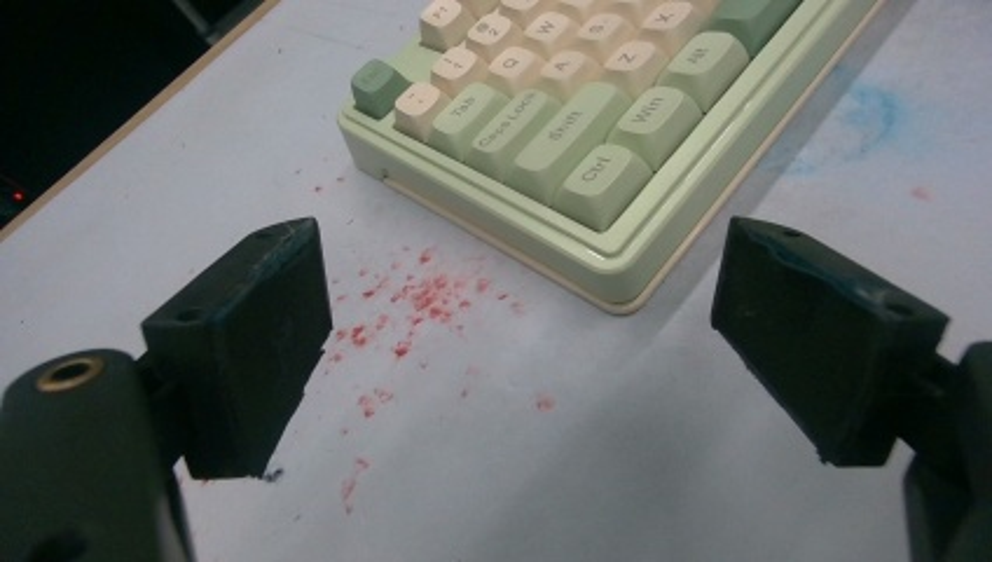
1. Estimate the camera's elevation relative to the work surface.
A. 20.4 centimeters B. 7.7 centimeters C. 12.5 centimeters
C
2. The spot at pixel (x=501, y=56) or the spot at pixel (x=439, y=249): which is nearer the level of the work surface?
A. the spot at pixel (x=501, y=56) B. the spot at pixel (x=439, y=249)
B
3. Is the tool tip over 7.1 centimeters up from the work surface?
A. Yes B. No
B
